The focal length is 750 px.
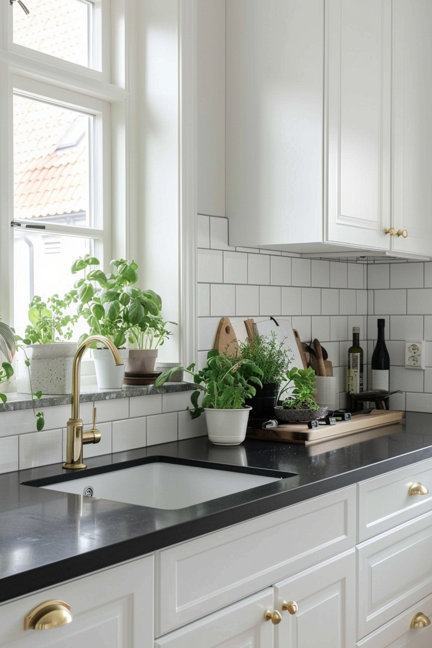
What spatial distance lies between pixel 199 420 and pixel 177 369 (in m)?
0.26

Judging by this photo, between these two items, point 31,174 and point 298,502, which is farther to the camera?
point 31,174

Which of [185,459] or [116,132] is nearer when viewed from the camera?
[185,459]

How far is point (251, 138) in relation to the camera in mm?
2516

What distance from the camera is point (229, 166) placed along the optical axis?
257 centimetres

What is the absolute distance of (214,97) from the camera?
2.53 metres

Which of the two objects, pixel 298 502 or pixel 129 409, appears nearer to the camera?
pixel 298 502

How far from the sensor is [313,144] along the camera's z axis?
2367 mm

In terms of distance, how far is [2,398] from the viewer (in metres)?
1.75

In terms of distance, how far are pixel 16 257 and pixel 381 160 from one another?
4.28ft

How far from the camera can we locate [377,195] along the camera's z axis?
8.56 ft

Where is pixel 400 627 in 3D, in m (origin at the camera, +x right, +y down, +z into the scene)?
(0.52, 0.86, 2.11)

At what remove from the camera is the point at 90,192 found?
241 centimetres

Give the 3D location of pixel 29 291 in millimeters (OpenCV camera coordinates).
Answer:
(-544, -96, 2178)

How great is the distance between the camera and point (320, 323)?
302 centimetres

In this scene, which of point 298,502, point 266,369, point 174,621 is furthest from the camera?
point 266,369

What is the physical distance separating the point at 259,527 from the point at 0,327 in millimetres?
744

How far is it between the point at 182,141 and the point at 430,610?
1.63 meters

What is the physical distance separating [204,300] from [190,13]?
911 millimetres

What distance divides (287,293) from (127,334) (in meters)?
0.73

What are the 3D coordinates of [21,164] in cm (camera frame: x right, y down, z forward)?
(-56, -46, 216)

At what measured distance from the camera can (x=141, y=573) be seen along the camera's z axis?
1.27m

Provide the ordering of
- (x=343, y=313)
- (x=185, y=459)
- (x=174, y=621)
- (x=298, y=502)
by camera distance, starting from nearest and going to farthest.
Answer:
(x=174, y=621)
(x=298, y=502)
(x=185, y=459)
(x=343, y=313)
